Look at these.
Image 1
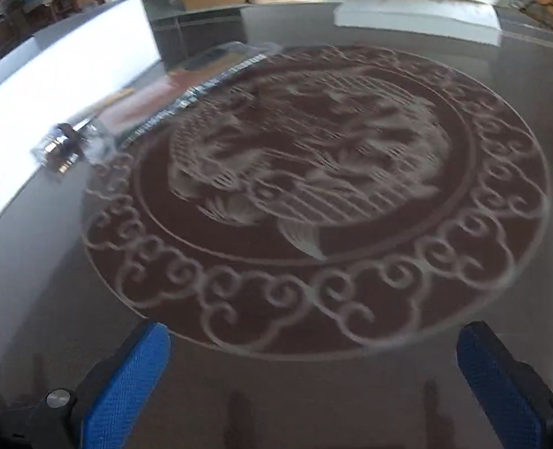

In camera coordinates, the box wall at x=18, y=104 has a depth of 273 mm.
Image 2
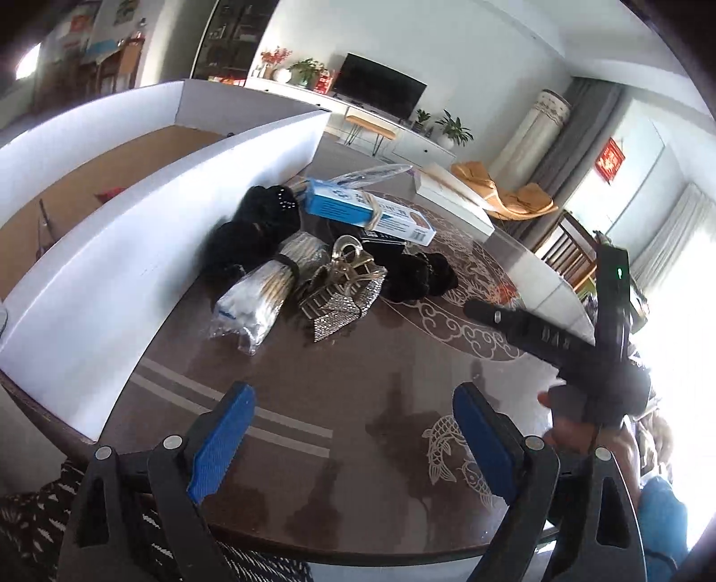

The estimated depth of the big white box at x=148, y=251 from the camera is 113 mm.
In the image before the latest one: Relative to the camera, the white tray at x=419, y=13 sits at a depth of 342 mm.
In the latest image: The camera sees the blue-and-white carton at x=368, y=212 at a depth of 259 mm.
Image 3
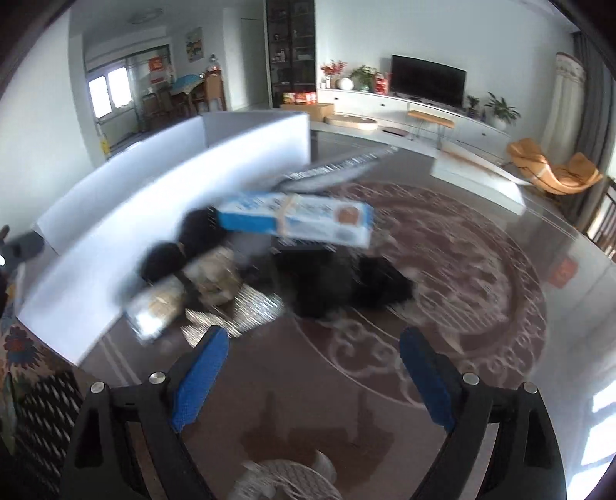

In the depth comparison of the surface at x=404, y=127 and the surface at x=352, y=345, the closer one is the surface at x=352, y=345.
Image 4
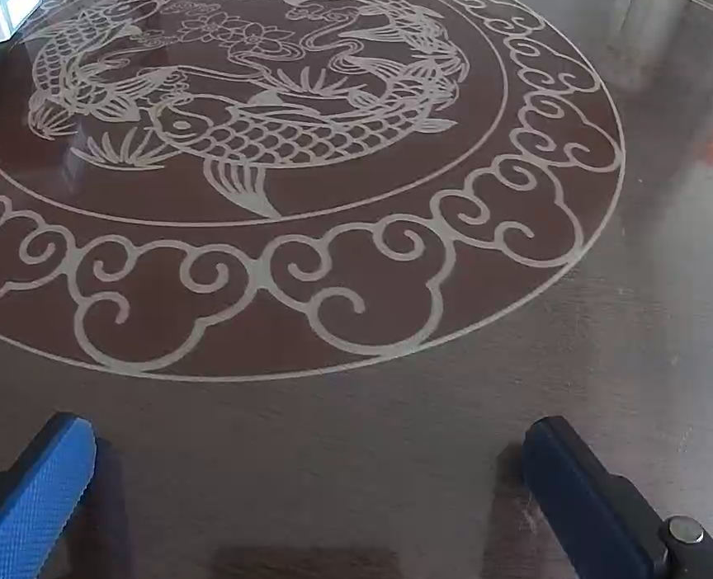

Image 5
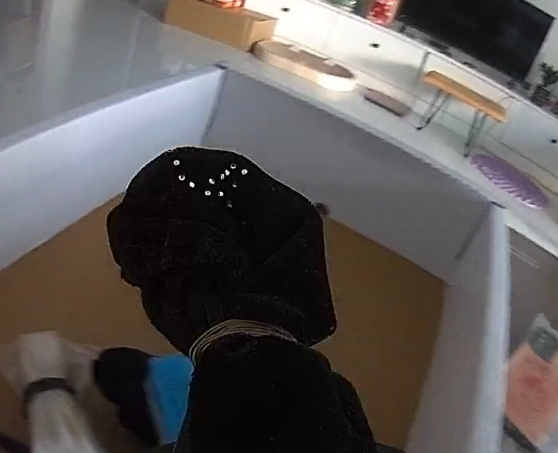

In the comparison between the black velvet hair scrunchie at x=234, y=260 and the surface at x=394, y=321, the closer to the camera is the black velvet hair scrunchie at x=234, y=260.
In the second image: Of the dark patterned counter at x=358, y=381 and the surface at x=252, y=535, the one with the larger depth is the dark patterned counter at x=358, y=381.
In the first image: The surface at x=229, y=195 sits 223 mm from the camera.
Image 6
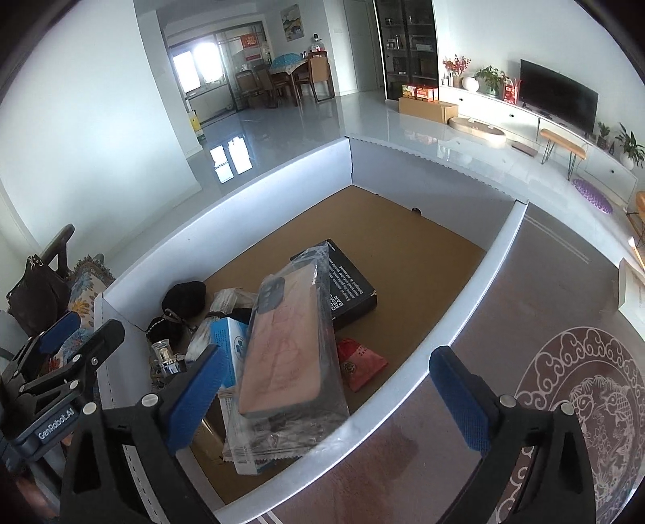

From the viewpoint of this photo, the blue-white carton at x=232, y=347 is 189 mm away.
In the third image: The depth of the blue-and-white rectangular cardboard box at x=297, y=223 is 209 mm.
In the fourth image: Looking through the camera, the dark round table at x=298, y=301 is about 139 mm away.
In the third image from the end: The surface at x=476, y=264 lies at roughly 151 mm from the camera.
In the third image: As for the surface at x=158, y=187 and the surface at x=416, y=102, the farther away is the surface at x=416, y=102.
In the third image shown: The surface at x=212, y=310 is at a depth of 177 mm.
